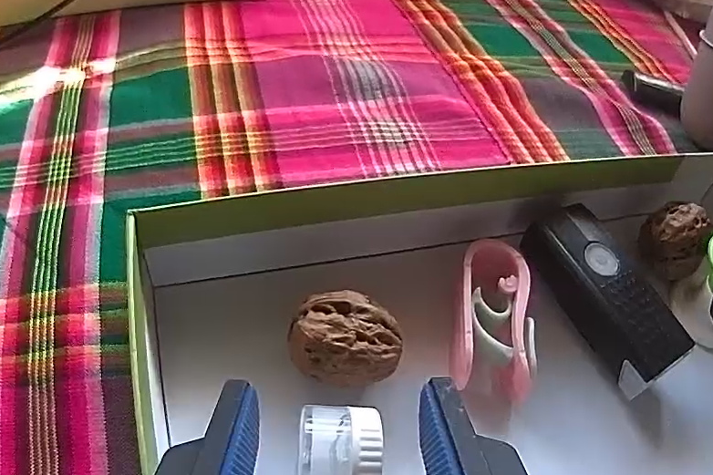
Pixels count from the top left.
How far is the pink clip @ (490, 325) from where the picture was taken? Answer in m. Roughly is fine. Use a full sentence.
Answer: The pink clip @ (490, 325) lies at roughly 0.16 m from the camera.
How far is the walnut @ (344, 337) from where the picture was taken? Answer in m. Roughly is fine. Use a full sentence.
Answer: The walnut @ (344, 337) lies at roughly 0.14 m from the camera.
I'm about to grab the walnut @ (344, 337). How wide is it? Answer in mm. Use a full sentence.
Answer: To fit around the walnut @ (344, 337), the fingers should spread 30 mm.
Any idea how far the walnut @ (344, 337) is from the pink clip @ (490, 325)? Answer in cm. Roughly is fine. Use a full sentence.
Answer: The actual distance between the walnut @ (344, 337) and the pink clip @ (490, 325) is close to 5 cm.
